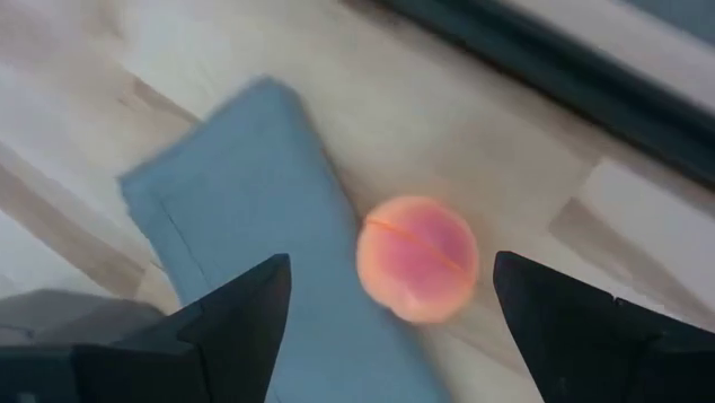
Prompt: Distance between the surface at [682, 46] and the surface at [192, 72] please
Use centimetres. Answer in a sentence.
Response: The segment joining the surface at [682, 46] and the surface at [192, 72] has a length of 22.8 cm.

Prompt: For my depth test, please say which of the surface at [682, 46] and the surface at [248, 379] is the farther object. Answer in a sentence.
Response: In this photo, of the surface at [682, 46] and the surface at [248, 379], the more distant one is the surface at [682, 46].

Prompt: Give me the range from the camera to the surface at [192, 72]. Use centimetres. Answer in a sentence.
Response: From the viewpoint of this photo, the surface at [192, 72] is 20.0 cm away.

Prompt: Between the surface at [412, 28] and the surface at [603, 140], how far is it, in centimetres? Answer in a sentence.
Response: The surface at [412, 28] lies at a distance from the surface at [603, 140] of about 9.9 cm.

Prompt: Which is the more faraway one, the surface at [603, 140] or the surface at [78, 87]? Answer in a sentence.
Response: Comparing the surface at [603, 140] with the surface at [78, 87], the object at greater depth is the surface at [78, 87].

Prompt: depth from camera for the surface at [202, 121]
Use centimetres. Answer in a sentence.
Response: The camera sees the surface at [202, 121] at a depth of 20.3 cm.

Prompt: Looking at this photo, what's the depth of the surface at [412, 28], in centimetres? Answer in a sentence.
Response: The distance from the camera to the surface at [412, 28] comes out to 17.0 cm.

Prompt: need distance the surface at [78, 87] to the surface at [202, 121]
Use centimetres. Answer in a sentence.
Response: The 3D distance between the surface at [78, 87] and the surface at [202, 121] comes to 8.8 cm.

